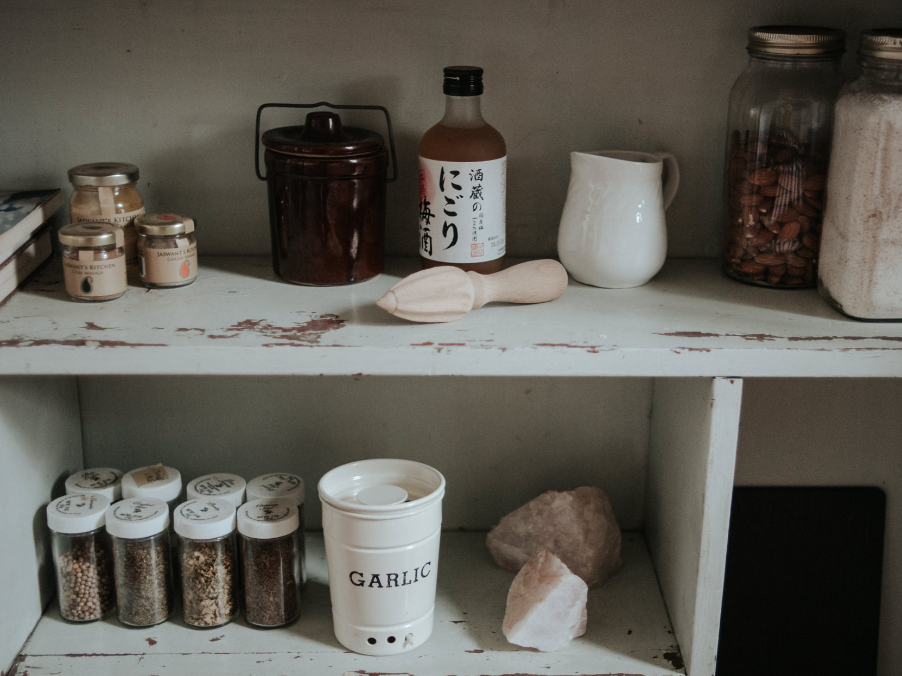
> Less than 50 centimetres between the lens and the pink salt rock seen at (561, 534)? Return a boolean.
false
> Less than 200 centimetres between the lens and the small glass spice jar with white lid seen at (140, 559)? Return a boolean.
true
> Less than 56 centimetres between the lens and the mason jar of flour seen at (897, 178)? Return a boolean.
false
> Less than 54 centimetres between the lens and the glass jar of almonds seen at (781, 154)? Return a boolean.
false
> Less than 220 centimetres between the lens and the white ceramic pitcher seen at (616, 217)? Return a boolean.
true
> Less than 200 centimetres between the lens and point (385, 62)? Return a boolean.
true
